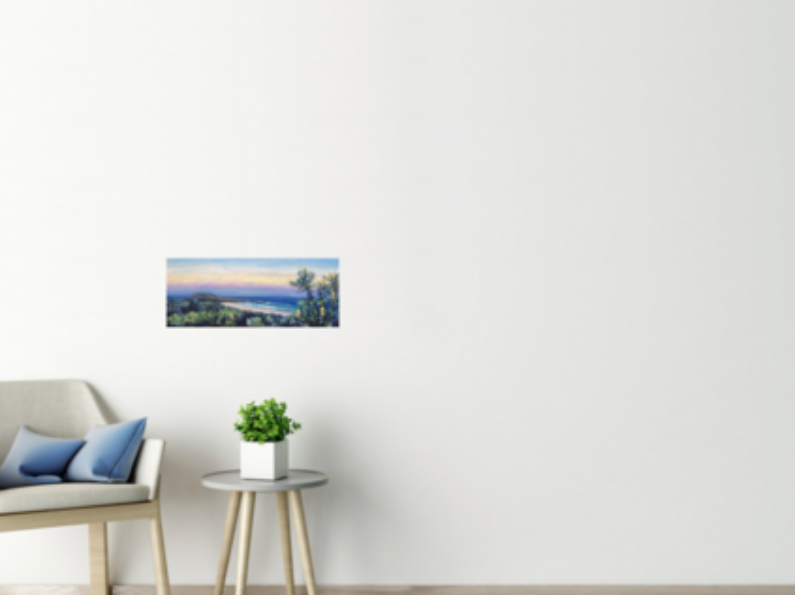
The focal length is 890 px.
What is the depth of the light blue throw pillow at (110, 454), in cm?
328.5
